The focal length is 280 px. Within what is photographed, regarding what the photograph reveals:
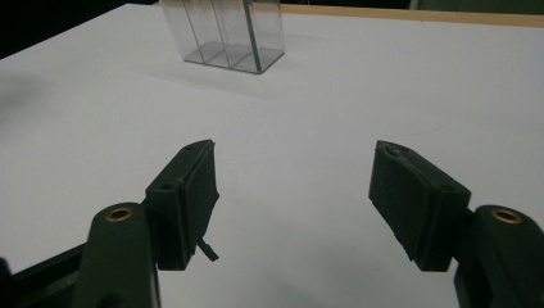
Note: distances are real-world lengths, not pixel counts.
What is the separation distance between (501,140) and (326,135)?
120 millimetres

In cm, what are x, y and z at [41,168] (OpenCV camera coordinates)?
(-20.5, 1.4, 24.7)

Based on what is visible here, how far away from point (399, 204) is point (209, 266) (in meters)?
0.117

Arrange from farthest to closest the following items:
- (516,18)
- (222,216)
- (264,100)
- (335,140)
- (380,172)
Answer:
(516,18) → (264,100) → (335,140) → (222,216) → (380,172)

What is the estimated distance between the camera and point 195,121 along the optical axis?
0.868 ft

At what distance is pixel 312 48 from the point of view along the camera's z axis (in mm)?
336

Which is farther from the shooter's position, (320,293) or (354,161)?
(354,161)

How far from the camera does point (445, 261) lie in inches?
2.96

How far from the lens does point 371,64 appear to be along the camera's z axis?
0.948ft

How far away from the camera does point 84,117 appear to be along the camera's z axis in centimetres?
30.0

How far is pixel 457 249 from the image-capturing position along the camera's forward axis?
2.76 inches

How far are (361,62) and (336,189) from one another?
6.75 inches

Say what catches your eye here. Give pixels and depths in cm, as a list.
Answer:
- box (223, 32): 29.0 cm

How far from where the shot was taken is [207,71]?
13.13 inches

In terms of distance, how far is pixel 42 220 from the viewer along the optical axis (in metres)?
0.204

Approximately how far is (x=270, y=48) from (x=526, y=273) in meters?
0.291

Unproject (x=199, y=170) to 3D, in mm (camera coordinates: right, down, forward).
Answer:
(-22, 5, 85)

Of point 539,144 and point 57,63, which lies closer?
point 539,144
